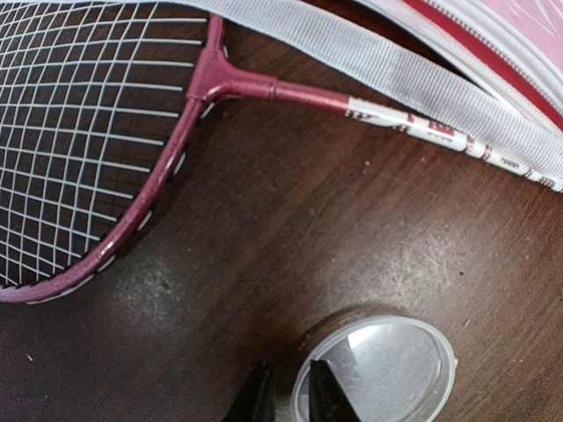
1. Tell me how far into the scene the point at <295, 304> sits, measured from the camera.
3.9 in
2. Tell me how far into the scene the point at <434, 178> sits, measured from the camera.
4.0 in
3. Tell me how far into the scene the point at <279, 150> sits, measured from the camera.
3.8 in
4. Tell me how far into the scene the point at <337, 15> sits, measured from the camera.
3.8 in
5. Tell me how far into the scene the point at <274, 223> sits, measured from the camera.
3.8 in
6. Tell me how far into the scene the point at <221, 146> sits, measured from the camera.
3.8 in
